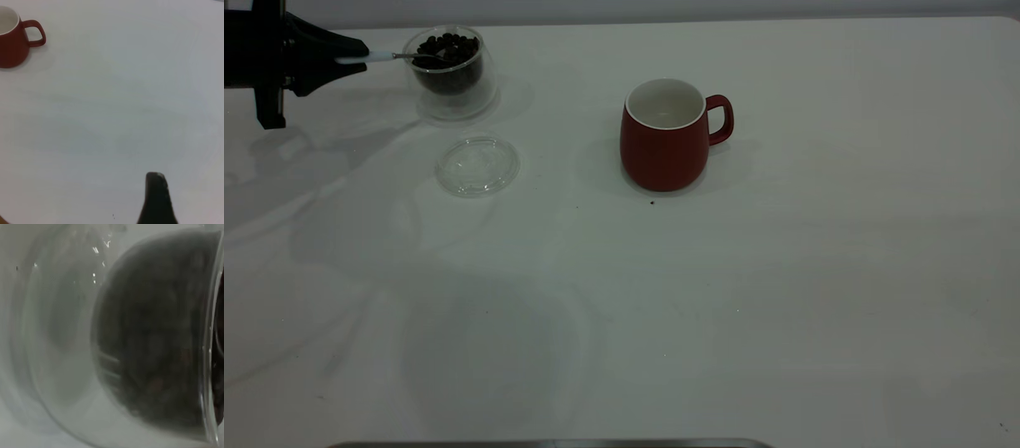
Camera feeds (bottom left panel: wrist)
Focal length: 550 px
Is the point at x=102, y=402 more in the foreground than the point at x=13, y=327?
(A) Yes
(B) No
B
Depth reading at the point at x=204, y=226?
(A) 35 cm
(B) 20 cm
B
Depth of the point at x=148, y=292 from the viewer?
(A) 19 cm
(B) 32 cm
A
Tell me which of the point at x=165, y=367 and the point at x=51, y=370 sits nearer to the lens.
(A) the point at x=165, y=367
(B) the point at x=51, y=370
A
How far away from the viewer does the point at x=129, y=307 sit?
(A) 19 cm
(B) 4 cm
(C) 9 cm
A
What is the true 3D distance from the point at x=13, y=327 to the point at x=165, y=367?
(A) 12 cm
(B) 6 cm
B
